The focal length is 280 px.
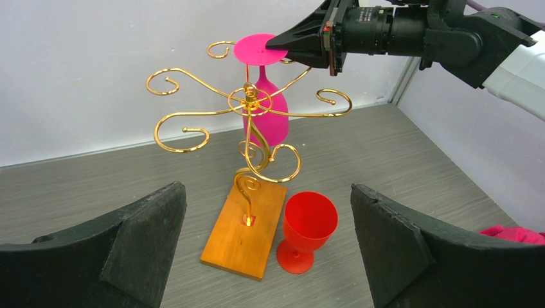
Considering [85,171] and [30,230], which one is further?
[85,171]

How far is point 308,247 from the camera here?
1.410 feet

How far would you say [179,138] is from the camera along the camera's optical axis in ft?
2.43

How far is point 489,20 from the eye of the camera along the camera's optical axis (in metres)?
0.26

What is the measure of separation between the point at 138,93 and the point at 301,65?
414 millimetres

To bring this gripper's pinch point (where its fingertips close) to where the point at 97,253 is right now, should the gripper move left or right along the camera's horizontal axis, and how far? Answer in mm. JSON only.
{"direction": "left", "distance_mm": 45}

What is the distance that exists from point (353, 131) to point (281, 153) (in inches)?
9.70

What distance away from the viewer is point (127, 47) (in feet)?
1.83

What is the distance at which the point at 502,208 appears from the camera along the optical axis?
0.69 metres

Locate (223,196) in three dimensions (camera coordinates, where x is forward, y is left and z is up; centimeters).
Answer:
(62.9, 11.1, -9.3)

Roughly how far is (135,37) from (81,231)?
0.58 meters

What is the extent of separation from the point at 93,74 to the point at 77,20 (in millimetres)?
109

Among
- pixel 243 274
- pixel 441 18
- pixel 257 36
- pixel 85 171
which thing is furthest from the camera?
pixel 85 171

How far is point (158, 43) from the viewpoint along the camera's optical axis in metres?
0.57

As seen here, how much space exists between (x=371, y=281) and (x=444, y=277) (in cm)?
5.4

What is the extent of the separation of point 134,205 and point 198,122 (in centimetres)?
66.7

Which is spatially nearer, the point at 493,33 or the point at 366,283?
the point at 493,33

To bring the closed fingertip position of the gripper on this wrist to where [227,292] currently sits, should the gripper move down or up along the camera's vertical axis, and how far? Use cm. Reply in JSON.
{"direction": "down", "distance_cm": 22.7}

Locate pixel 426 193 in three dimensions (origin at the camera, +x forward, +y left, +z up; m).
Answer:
(0.695, -0.389, -0.095)

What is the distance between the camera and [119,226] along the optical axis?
0.09 metres

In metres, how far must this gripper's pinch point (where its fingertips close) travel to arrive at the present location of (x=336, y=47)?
0.27

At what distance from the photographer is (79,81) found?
0.57 m

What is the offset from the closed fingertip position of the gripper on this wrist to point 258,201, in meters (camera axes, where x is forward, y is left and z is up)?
(0.456, 0.027, -0.081)

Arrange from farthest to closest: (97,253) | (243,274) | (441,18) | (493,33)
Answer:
(243,274), (441,18), (493,33), (97,253)

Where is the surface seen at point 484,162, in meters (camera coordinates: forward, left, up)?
(0.733, -0.568, -0.017)

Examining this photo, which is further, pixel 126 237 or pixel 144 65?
pixel 144 65

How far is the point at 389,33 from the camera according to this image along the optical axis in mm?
336
